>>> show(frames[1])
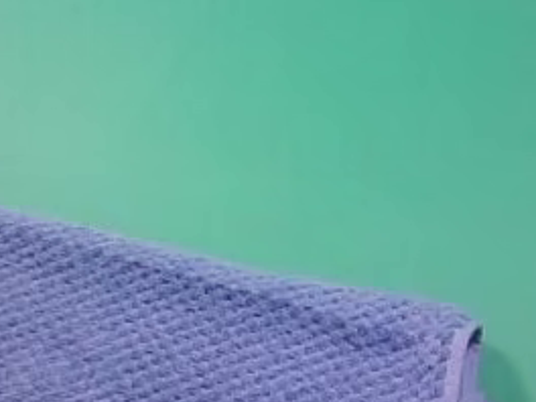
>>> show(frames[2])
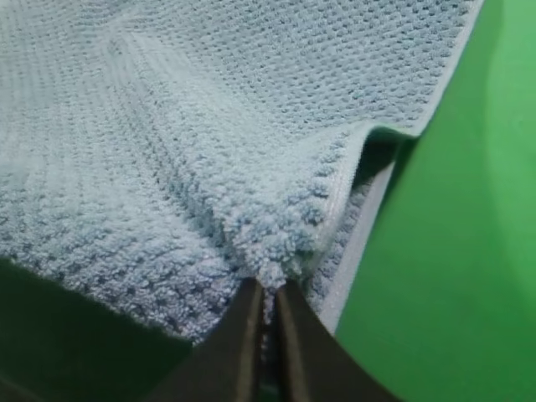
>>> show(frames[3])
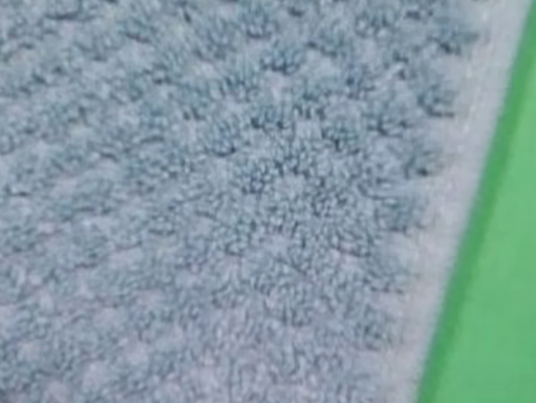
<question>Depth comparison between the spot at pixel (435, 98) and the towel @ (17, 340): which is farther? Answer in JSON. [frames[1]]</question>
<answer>{"value": "spot at pixel (435, 98)"}</answer>
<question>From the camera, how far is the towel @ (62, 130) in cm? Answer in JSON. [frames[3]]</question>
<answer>{"value_cm": 13.7}</answer>
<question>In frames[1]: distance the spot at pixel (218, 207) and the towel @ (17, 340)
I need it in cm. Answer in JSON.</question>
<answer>{"value_cm": 13.6}</answer>
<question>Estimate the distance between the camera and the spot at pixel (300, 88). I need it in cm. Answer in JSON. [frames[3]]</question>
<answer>{"value_cm": 13.6}</answer>
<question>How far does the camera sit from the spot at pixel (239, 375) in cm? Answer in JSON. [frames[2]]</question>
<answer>{"value_cm": 7.3}</answer>
